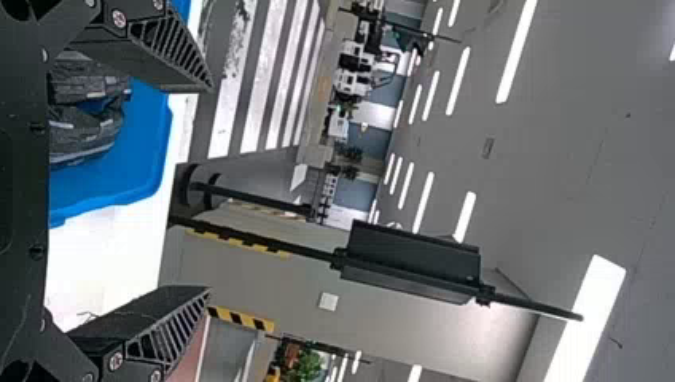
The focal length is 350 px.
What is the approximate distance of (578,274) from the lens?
7.298ft

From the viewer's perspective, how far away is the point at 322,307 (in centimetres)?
260.1

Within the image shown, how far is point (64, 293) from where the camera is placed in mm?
451

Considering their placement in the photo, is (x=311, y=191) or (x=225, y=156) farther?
(x=311, y=191)

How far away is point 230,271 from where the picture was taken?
8.506 feet

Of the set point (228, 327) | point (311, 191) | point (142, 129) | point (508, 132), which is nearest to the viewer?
point (142, 129)

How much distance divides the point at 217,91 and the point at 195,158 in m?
0.52

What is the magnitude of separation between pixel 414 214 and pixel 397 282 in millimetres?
5338

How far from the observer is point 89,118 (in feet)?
1.13

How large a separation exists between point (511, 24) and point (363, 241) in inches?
171.72

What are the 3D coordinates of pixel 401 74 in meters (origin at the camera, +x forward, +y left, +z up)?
(10.236, -1.907, 3.451)

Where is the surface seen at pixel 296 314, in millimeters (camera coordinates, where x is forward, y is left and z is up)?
(2624, 312, -952)

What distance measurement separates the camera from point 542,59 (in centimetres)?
352.3

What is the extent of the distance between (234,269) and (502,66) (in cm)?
421.1

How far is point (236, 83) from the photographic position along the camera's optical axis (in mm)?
2842

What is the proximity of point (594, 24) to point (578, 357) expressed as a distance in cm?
256.0

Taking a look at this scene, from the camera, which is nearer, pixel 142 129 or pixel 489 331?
pixel 142 129

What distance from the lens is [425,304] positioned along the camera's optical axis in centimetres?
254.5

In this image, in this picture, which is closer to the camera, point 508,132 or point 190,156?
point 190,156

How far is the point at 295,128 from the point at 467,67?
3.30 m

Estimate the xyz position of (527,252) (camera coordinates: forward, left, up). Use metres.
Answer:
(2.882, -1.597, -0.527)

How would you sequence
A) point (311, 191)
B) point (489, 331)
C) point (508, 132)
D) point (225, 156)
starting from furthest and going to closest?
point (311, 191), point (508, 132), point (225, 156), point (489, 331)

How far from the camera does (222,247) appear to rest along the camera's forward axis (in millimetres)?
2566
